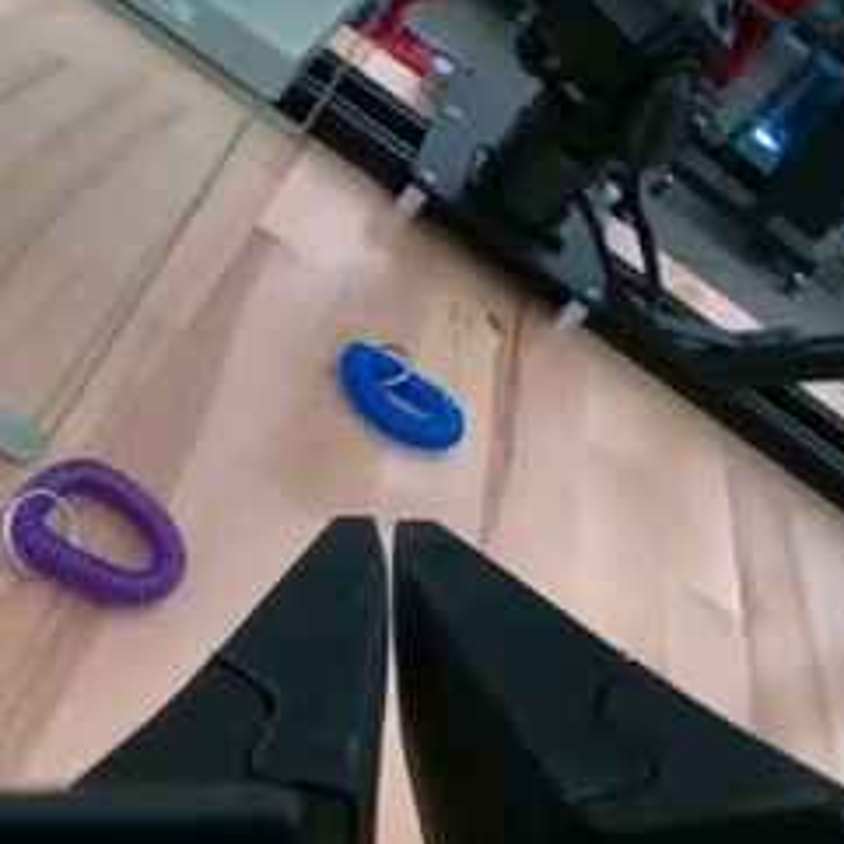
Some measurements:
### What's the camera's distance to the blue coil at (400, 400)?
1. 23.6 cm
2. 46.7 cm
2

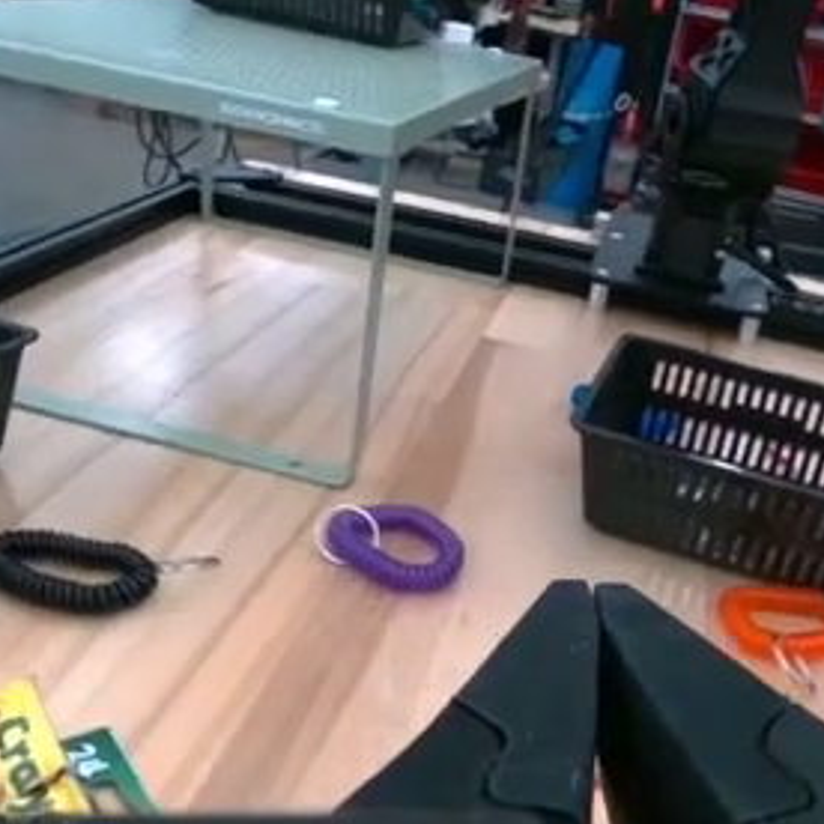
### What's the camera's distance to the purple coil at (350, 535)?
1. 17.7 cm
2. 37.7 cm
2

